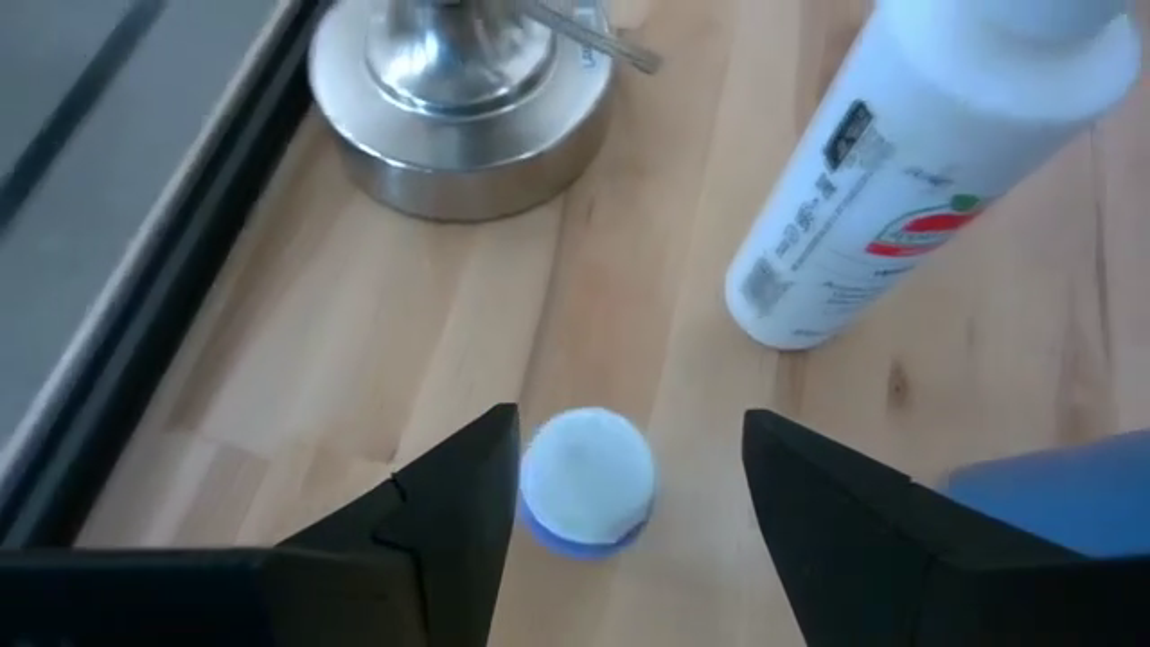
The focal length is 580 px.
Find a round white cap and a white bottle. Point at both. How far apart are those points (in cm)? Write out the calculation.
Round white cap: pixel (588, 475), depth ≈ 11.6 cm
White bottle: pixel (917, 162), depth ≈ 12.2 cm
Difference across the image ≈ 9.5 cm
Depth difference = 12.2 − 11.6 = 0.6 cm
Straight-line distance = √(difference across the image² + depth difference²) = √(9.5² + 0.6²) = 9.5 cm
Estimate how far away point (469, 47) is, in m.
0.21
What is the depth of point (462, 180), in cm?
22.2
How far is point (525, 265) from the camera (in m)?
0.24
